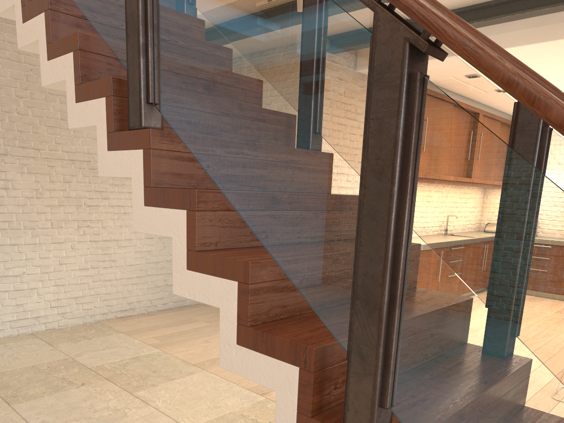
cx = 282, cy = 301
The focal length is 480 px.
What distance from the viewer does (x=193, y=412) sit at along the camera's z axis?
327cm

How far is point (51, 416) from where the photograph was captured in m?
3.13

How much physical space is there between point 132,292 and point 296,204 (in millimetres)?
4663

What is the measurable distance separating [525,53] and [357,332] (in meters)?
4.52

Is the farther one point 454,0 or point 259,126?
point 454,0

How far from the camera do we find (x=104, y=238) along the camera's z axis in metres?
5.21

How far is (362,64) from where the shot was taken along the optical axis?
107 cm

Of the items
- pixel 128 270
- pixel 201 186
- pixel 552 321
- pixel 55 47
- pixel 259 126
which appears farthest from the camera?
pixel 128 270

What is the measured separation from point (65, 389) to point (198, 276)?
8.33ft

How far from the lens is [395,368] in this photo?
1.12 metres

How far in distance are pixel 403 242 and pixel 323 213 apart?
0.24m

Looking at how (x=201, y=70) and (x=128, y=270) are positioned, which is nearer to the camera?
(x=201, y=70)

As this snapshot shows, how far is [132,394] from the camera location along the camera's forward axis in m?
3.52

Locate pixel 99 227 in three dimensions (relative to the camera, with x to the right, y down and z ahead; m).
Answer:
(-1.95, -0.79, 5.14)

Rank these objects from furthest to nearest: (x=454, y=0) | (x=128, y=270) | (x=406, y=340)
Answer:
(x=128, y=270) → (x=454, y=0) → (x=406, y=340)

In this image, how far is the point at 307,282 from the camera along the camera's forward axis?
4.16 feet

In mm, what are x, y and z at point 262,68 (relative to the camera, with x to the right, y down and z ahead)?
(-52, -617, 1275)

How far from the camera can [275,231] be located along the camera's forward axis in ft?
4.34

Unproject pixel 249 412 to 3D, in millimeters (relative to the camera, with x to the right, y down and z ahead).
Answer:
(-222, 769, 3302)

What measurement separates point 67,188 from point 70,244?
1.85 feet

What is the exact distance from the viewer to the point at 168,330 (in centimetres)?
512

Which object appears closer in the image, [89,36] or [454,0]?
[89,36]

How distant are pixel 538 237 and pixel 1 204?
187 inches
